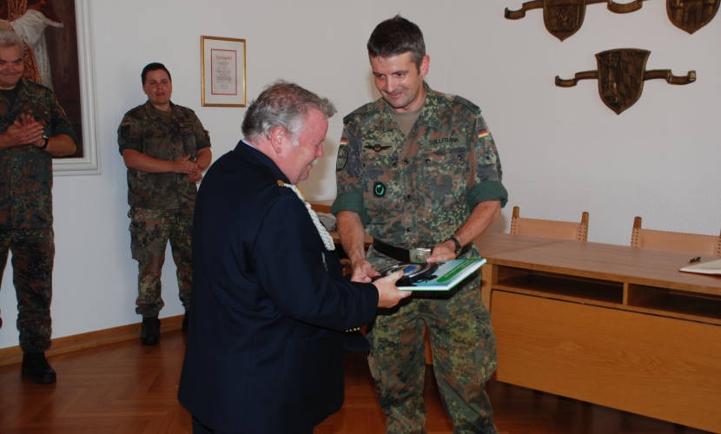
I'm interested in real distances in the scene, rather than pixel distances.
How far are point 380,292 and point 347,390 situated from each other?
2.22m

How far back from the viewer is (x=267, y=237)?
67.2 inches

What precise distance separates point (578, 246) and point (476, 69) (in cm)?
243

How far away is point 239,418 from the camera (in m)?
1.83

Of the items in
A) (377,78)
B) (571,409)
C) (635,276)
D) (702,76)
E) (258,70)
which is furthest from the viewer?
(258,70)

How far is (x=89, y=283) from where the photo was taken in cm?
500

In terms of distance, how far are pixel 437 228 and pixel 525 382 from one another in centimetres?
137

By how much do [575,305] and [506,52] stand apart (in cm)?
301

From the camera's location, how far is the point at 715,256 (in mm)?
3666

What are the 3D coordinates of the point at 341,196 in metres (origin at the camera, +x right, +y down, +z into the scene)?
(-0.07, -0.08, 2.71)

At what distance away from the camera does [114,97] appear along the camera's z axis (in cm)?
498

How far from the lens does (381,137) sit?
106 inches

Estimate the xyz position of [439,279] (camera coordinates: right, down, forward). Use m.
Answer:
(0.23, 0.18, 2.02)

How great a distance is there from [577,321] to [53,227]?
3.44m

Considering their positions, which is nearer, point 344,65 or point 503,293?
point 503,293

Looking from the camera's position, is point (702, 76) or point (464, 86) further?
point (464, 86)

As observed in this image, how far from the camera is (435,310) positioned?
8.50 ft

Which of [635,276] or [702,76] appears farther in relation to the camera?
[702,76]

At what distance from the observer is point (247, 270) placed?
176cm

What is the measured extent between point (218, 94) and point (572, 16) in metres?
2.81

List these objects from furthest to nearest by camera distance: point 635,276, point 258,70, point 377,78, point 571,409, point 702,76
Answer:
1. point 258,70
2. point 702,76
3. point 571,409
4. point 635,276
5. point 377,78

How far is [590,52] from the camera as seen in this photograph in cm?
527

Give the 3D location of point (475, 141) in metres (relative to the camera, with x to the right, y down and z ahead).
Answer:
(0.43, -0.28, 2.60)
